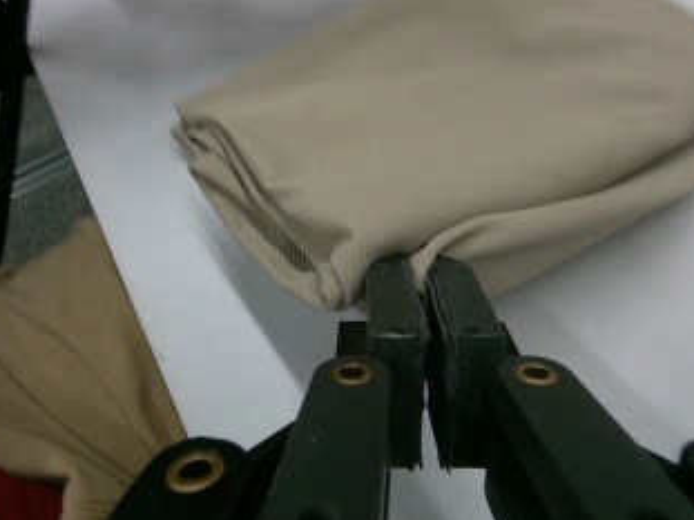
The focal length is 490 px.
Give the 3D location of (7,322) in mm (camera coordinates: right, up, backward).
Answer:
(-188, -35, -277)

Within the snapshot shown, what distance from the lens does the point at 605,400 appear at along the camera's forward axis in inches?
4.95

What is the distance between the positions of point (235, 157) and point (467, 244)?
0.298 feet

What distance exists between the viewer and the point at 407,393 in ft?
0.257

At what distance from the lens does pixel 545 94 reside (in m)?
0.166

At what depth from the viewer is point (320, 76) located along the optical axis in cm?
19.1

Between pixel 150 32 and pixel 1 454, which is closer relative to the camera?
pixel 1 454

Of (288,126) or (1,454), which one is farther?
(1,454)

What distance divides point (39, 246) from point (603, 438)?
1.244 m

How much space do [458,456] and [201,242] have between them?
127 mm

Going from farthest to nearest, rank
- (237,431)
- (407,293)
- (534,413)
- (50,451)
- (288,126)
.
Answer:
(50,451) → (288,126) → (237,431) → (407,293) → (534,413)

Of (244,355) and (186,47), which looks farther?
(186,47)

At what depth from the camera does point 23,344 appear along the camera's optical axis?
0.267 m

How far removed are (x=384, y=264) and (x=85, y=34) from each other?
9.80 inches

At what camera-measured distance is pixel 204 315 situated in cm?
15.9

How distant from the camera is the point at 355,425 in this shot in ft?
0.197

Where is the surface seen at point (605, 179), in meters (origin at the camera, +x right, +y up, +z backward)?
(0.075, 0.023, -0.136)

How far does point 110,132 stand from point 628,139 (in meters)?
0.203

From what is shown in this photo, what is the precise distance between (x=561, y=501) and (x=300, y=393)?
0.098m

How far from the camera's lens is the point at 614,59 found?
165 millimetres

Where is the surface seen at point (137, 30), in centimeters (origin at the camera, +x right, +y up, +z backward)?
(-11.0, 12.1, -26.1)

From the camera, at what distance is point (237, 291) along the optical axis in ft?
0.533

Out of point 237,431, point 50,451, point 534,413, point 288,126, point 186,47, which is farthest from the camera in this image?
point 186,47
